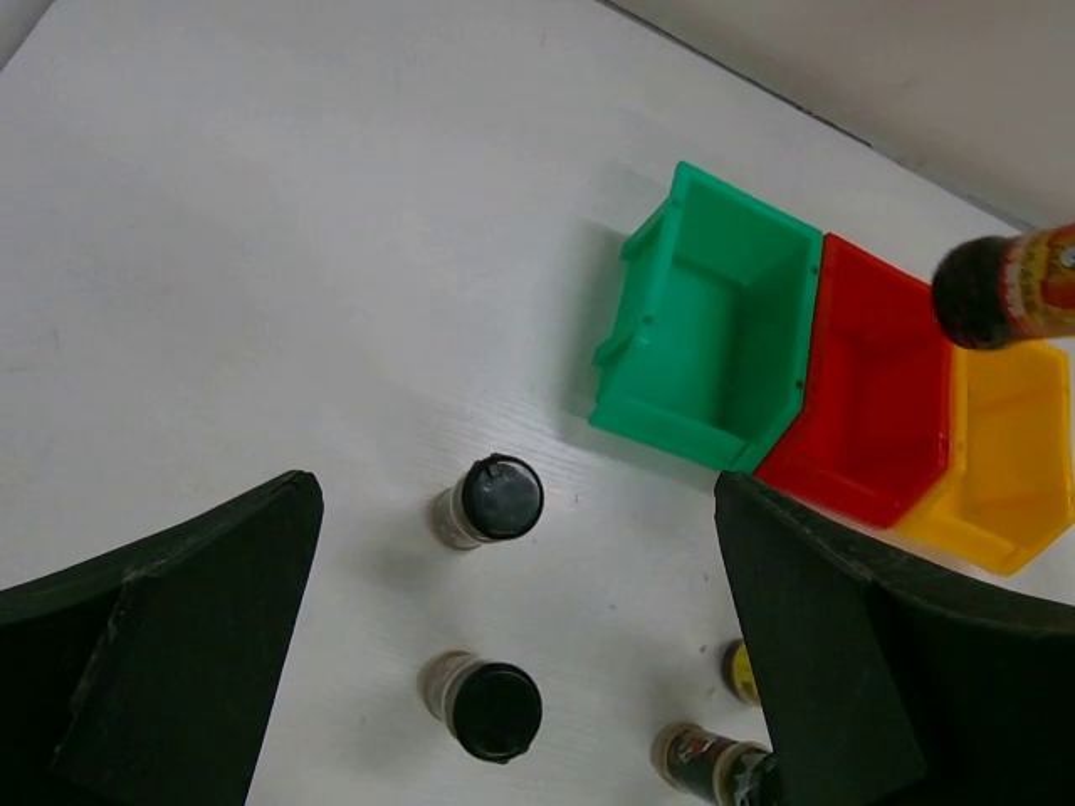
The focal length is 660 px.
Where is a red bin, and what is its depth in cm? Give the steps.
Pixel: (864, 452)
Endpoints: (838, 512), (908, 276)
Span in pixels = √((908 - 838)² + (512 - 276)²) = 246 px
True span ≈ 18.0 cm
Distance from the camera = focal length · true span / span in pixels = 660 · 18.0 / 246 = 48.3 cm
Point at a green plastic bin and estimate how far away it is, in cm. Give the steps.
Pixel: (702, 356)
Endpoints: (679, 453), (746, 193)
Span in pixels = √((746 - 679)² + (453 - 193)²) = 268 px
True span ≈ 18.3 cm
Distance from the camera = focal length · true span / span in pixels = 660 · 18.3 / 268 = 45.1 cm
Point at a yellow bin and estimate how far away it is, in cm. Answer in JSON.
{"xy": [998, 507], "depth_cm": 51.5}
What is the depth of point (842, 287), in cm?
48.8
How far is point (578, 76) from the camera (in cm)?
53.0
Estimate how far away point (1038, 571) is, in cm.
54.7
